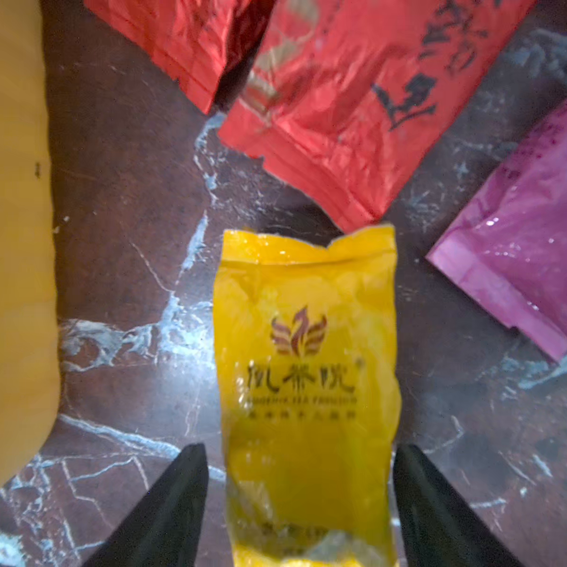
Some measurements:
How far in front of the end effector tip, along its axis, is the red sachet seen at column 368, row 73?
3.1 cm from the fingertips.
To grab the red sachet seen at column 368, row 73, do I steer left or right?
I'd say right.
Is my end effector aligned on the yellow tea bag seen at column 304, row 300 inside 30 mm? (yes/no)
no
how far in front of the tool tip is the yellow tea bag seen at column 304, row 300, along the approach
1.6 cm in the pointing direction.
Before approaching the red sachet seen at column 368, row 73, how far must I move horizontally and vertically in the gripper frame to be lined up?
It's 1.7 cm to the right and 9.5 cm up.
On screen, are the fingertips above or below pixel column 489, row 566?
The fingertips appear above pixel column 489, row 566 in the image.
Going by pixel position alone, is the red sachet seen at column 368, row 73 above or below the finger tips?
The red sachet seen at column 368, row 73 appears above the finger tips in the picture.
